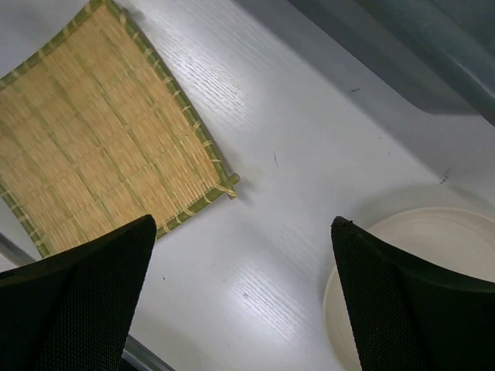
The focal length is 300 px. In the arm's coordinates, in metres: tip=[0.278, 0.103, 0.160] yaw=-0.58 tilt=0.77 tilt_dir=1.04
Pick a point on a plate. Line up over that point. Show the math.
Plate: pixel (454, 239)
Spot straight below the gripper: (257, 187)
Error right in the image ≈ 0.192 m
Error up in the image ≈ -0.050 m
Image right, in the arm's axes = (cos(yaw), sin(yaw)) = (cos(-0.58), sin(-0.58)) = (0.836, -0.548)
Image up, in the arm's axes = (-sin(yaw), cos(yaw)) = (0.548, 0.836)
Move = error right * image right + error up * image up = 0.192 * (0.836, -0.548) + (-0.050) * (0.548, 0.836) = (0.133, -0.147) m
Goal = tip + move = (0.278, 0.103) + (0.133, -0.147) = (0.411, -0.044) m
Distance to move = sqrt(0.133^2 + (-0.147)^2) = 0.198 m
Lined up before moving (within 0.02 m)? 0.198 >= 0.02, so no
